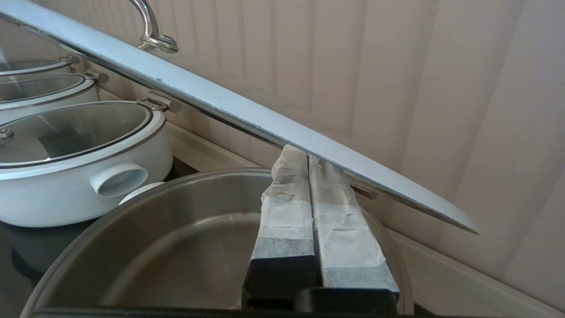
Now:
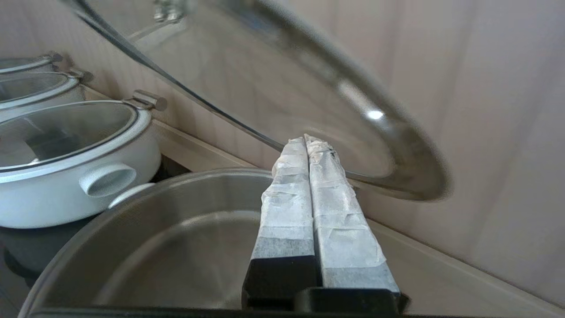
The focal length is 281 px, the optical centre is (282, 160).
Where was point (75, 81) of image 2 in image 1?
[90, 82]
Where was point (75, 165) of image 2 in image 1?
[86, 164]
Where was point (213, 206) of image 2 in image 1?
[226, 208]
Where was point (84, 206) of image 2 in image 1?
[94, 206]
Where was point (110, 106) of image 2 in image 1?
[124, 106]
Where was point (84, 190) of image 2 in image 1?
[95, 189]
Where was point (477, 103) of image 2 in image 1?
[517, 103]
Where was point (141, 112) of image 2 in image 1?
[155, 113]
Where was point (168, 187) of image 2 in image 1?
[177, 186]
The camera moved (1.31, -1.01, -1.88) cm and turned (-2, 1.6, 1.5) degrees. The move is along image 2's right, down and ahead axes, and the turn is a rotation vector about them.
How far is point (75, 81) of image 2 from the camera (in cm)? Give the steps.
In image 1: (90, 82)
Lens distortion: small
Without the rotation = (90, 82) rotated by (2, -1.6, -1.5) degrees = (74, 75)
Disparity in y = 75 - 81 = -6 px, too small to triangulate
Depth by eye ≈ 78.0 cm
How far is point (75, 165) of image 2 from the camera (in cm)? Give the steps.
In image 1: (86, 164)
Lens distortion: small
Without the rotation = (86, 164) rotated by (2, -1.6, -1.5) degrees = (74, 160)
Disparity in y = 160 - 165 = -5 px, too small to triangulate
Depth by eye ≈ 43.0 cm
